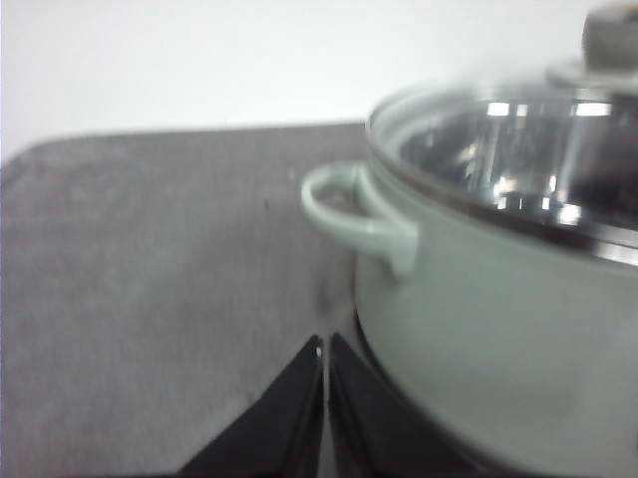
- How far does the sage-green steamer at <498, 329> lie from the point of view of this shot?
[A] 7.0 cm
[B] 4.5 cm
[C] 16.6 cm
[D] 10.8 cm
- C
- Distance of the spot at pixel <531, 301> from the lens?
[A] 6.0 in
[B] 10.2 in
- A
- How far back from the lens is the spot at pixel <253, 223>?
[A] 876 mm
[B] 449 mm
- B
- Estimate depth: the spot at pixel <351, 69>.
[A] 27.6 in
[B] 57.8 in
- A
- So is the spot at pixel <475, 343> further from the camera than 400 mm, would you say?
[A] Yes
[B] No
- B
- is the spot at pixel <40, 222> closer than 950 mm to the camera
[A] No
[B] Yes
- B
